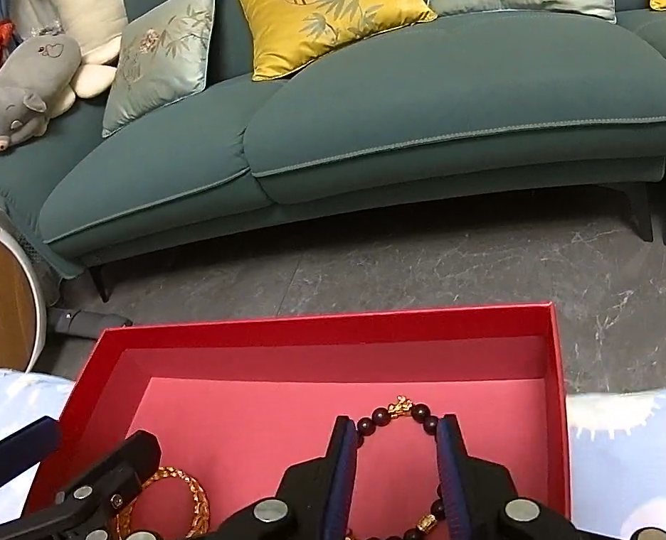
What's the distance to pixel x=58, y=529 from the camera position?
9.3 centimetres
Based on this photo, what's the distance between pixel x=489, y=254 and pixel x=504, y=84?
36.6 centimetres
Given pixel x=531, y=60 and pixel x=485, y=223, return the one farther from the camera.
pixel x=485, y=223
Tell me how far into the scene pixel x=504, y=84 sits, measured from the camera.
55.2 centimetres
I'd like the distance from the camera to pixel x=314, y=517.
7.6 centimetres
